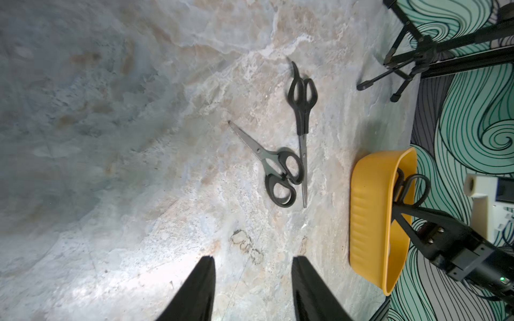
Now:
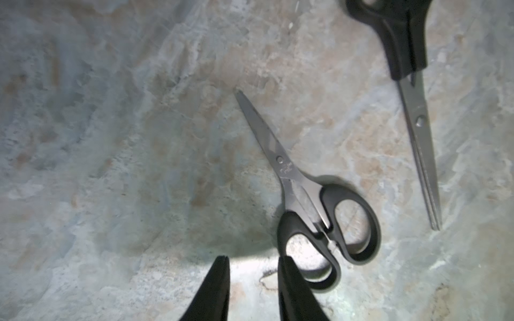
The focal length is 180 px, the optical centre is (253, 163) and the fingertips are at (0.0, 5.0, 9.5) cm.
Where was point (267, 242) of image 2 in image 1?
[239, 211]
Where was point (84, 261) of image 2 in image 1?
[101, 224]
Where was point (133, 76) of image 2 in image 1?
[185, 90]
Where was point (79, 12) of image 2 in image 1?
[159, 36]
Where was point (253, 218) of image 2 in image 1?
[234, 195]
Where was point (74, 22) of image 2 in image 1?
[154, 39]
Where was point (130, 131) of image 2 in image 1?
[173, 124]
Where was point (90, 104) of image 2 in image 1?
[148, 97]
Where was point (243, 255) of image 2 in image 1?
[225, 219]
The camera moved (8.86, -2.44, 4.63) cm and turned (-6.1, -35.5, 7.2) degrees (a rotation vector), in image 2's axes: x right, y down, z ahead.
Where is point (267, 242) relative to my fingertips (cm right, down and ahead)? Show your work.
Same point in image 1: (239, 211)
Lens distortion: small
Without the rotation = (239, 211) rotated by (6.1, 35.5, -7.2) degrees = (366, 190)
Disparity in x = 366 - 267 = 99 px
Pixels from centre = 366 - 253 = 113 px
Depth = (focal length × move right - pixels from centre × move ahead) / disparity = (180 × 8.86 - 113 × 4.63) / 99 = (1594.8 - 523.19) / 99 = 1071.61 / 99 = 10.8 cm
Right of the camera ≈ 0.8 cm
Down from the camera ≈ 4.4 cm
Offset = (right, down, depth) - fingertips = (0.8, 4.4, 10.8) - (0.0, 5.0, 9.5) = (0.8, -0.6, 1.3) cm
Between the fingers? maybe
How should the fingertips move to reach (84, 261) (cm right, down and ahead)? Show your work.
Same point in image 1: (101, 224)
Lens distortion: small
Without the rotation = (101, 224) rotated by (6.1, 35.5, -7.2) degrees = (245, 200)
Disparity in x = 245 - 84 = 161 px
Pixels from centre = 245 - 253 = -8 px
Depth = (focal length × move right - pixels from centre × move ahead) / disparity = (180 × 8.86 - (-8) × 4.63) / 161 = (1594.8 - (-37.04)) / 161 = 1631.84 / 161 = 10.1 cm
Right of the camera ≈ -9.5 cm
Down from the camera ≈ 5.1 cm
Offset = (right, down, depth) - fingertips = (-9.5, 5.1, 10.1) - (0.0, 5.0, 9.5) = (-9.5, 0.1, 0.6) cm
Between the fingers? no
